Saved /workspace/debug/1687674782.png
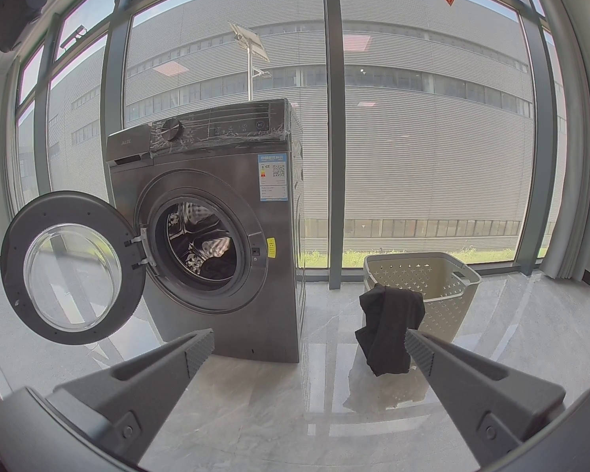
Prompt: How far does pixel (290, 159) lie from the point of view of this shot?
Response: ~45.9 cm

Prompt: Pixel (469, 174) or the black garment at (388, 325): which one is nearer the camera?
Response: The black garment at (388, 325)

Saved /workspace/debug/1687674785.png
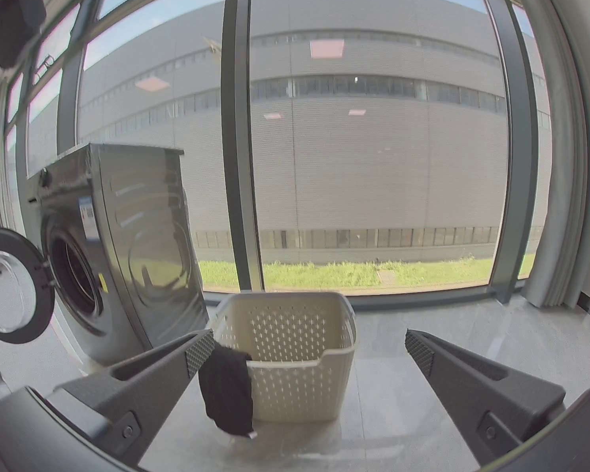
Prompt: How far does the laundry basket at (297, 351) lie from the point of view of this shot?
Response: ~70.1 cm

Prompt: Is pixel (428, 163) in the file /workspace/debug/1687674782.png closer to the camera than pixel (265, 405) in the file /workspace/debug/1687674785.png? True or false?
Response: False

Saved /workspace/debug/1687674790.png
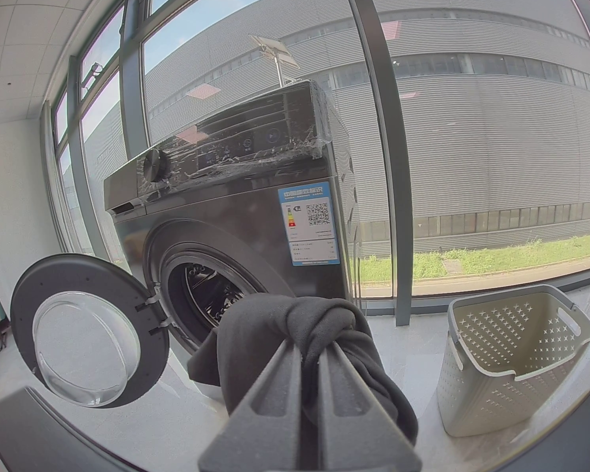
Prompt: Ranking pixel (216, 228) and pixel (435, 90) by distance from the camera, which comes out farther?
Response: Pixel (435, 90)

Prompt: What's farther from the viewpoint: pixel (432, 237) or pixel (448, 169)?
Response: Pixel (432, 237)

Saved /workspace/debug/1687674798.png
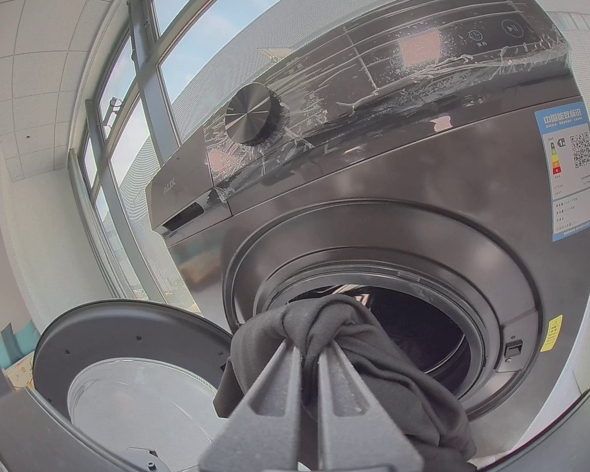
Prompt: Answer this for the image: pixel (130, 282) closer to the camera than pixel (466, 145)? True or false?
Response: False

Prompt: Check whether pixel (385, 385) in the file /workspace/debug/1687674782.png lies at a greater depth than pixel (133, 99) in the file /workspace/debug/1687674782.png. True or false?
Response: False

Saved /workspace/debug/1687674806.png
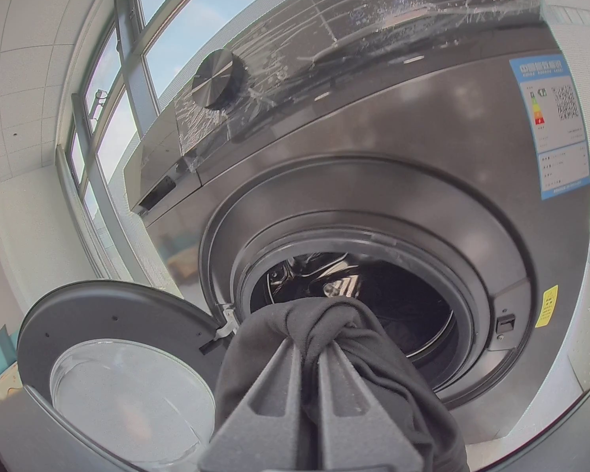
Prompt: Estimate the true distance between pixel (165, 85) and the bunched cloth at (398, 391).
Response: ~162.0 cm

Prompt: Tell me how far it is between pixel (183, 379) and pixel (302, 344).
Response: ~32.6 cm

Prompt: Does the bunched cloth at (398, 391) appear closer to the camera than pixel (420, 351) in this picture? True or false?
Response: True

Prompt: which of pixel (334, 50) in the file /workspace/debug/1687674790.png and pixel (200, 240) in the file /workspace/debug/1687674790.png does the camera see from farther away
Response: Pixel (334, 50) in the file /workspace/debug/1687674790.png

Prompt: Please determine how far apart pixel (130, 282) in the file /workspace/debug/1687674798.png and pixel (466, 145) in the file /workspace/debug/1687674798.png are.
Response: ~334.4 cm

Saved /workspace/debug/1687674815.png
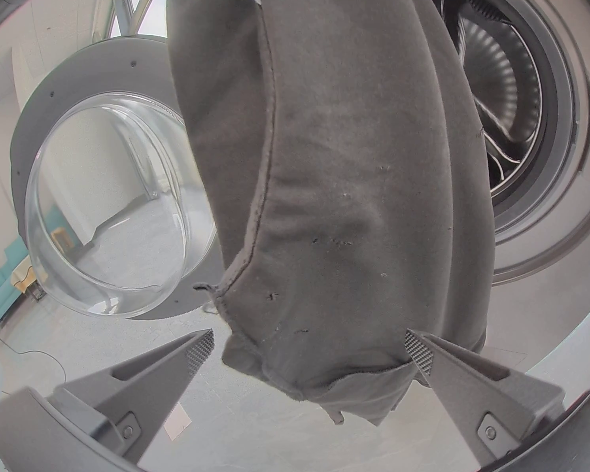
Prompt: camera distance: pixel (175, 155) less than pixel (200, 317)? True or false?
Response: True

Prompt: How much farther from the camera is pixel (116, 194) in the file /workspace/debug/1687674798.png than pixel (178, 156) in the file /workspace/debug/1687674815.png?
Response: 169.7 cm

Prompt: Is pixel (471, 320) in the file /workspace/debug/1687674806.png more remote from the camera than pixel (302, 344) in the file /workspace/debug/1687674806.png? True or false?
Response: True

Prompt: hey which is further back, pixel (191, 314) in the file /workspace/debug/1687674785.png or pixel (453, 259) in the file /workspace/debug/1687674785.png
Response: Pixel (453, 259) in the file /workspace/debug/1687674785.png

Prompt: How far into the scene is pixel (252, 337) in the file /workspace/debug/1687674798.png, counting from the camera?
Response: ~9.6 cm

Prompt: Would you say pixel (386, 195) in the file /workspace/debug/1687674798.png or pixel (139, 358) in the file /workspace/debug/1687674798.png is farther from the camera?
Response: Pixel (139, 358) in the file /workspace/debug/1687674798.png

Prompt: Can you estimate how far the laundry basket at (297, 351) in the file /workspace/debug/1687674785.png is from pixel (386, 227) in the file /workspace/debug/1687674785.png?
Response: ~67.2 cm

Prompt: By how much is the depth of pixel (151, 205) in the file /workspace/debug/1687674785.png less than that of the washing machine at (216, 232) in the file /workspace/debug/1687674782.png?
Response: 15.6 cm

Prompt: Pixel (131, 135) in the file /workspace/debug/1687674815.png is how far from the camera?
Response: ~20.2 cm

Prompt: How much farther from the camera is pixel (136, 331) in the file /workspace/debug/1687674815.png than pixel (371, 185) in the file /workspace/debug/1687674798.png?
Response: 49.3 cm

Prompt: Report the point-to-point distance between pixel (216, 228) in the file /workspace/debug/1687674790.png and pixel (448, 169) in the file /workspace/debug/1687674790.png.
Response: ~82.9 cm

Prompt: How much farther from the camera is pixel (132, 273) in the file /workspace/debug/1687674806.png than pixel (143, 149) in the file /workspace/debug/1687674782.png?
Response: 166.4 cm

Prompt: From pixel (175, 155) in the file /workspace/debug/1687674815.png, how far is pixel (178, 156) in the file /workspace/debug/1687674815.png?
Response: ~0.8 cm

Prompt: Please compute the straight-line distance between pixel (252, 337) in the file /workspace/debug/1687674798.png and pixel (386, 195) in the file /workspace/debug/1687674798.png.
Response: ~14.3 cm

